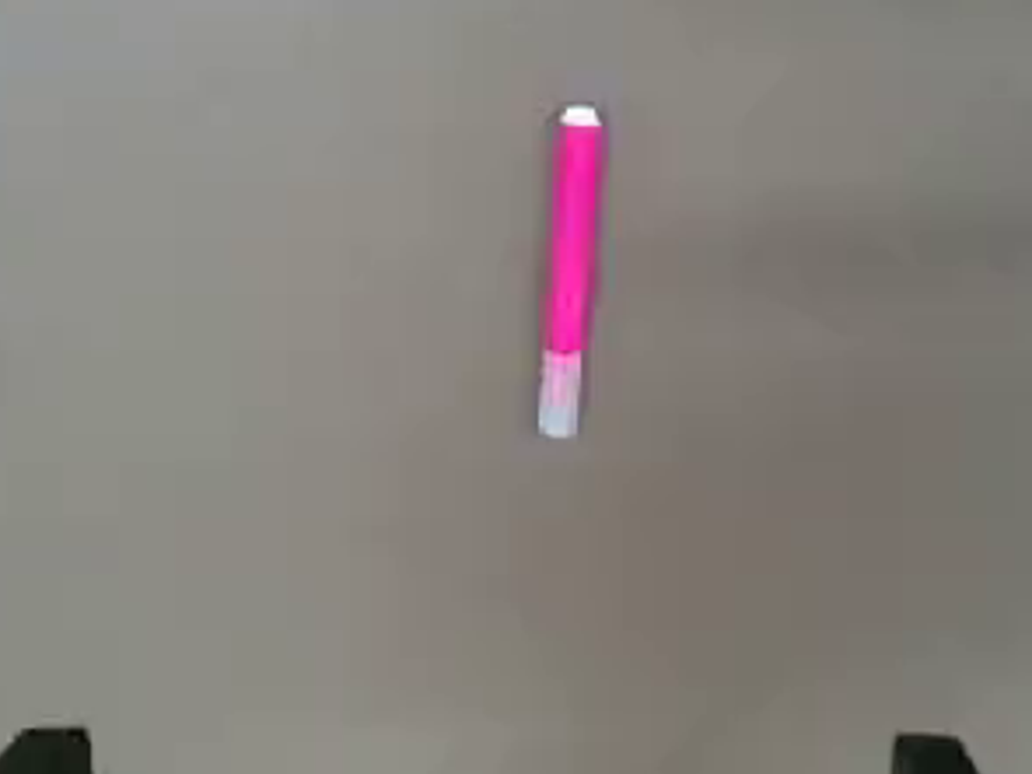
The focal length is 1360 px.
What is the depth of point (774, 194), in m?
0.535
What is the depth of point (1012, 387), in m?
0.563
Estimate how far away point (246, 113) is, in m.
0.521
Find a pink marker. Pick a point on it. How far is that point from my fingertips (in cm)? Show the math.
Where the fingertips would meet: pixel (501, 754), depth: about 15.6 cm
Pink marker: pixel (578, 152), depth: about 52.1 cm
Ahead = object depth - fingertip depth = 52.1 - 15.6 = 36.5 cm
Right of the fingertips: about 1.0 cm
Down from the fingertips: about -11.2 cm
Straight-line distance = sqrt(ahead^2 + right^2 + down^2) = sqrt(36.5^2 + 1.0^2 + (-11.2)^2) = 38.2 cm
